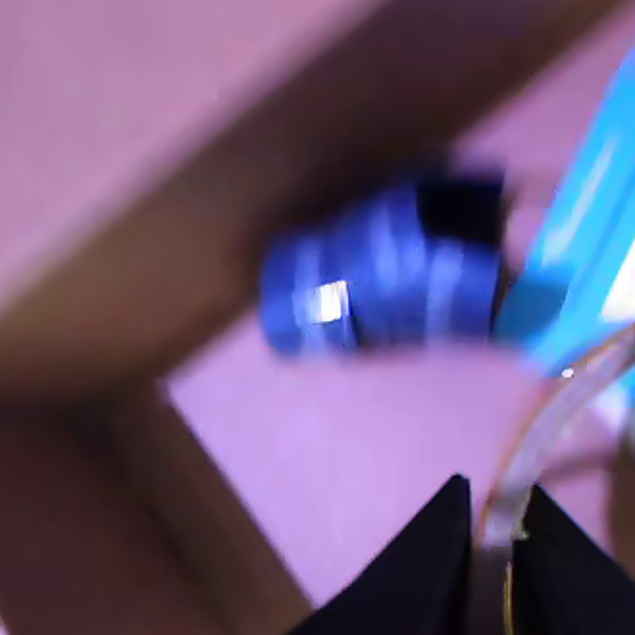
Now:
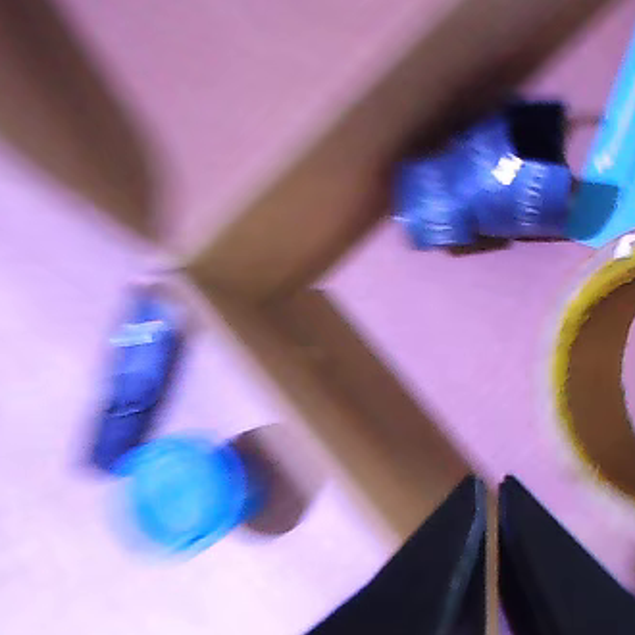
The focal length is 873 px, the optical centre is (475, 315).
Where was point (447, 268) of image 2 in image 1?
[331, 381]
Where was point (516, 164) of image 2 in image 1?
[426, 254]
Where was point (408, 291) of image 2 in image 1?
[281, 410]
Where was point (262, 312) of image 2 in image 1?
[71, 430]
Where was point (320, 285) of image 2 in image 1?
[162, 394]
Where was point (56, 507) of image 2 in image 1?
out of view
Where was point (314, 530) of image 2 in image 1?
out of view
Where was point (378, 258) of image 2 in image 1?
[243, 362]
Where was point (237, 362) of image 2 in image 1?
out of view
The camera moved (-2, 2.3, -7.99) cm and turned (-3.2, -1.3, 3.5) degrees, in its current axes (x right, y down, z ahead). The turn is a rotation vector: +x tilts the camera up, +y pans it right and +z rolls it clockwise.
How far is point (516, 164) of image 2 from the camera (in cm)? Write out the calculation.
In image 1: (426, 254)
Lens distortion: small
Without the rotation = (426, 254) rotated by (3.2, 1.3, -3.5) degrees = (440, 207)
Disparity in x = 440 - 516 = -76 px
Pixels from centre = 440 - 475 = -35 px
Depth = (focal length * move right - pixels from centre * move ahead) / disparity = (873 * (-2) - (-35) * (-7.99)) / (-76) = (-1746 - 279.65) / (-76) = -2025.65 / (-76) = 26.7 cm
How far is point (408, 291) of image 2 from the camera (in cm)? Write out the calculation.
In image 1: (281, 410)
Lens distortion: small
Without the rotation = (281, 410) rotated by (3.2, 1.3, -3.5) degrees = (307, 372)
Disparity in x = 307 - 408 = -101 px
Pixels from centre = 307 - 475 = -168 px
Depth = (focal length * move right - pixels from centre * move ahead) / disparity = (873 * (-2) - (-168) * (-7.99)) / (-101) = (-1746 - 1342.32) / (-101) = -3088.32 / (-101) = 30.6 cm
